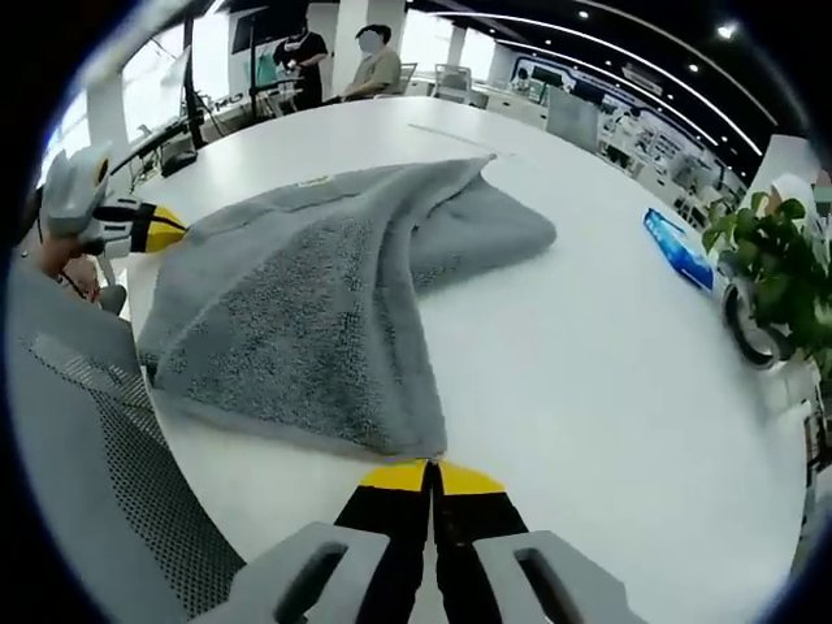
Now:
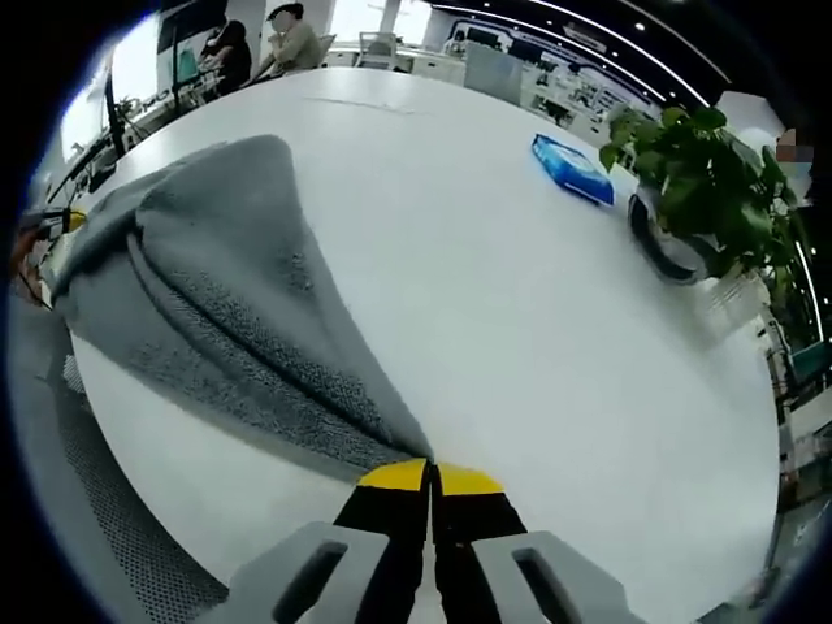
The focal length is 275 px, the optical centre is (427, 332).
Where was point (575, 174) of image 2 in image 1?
[690, 261]
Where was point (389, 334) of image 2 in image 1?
[621, 438]
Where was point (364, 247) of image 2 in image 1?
[586, 343]
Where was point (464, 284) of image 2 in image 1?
[654, 386]
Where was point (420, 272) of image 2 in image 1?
[629, 374]
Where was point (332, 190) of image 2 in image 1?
[529, 261]
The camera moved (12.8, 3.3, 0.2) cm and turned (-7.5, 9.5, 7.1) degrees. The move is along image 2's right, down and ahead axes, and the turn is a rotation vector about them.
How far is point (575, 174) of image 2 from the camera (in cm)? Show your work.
In image 1: (690, 261)
Lens distortion: too large to triangulate
Depth by eye: about 31.3 cm
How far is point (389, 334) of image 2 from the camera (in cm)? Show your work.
In image 1: (621, 438)
Lens distortion: too large to triangulate
Depth by eye: about 15.8 cm
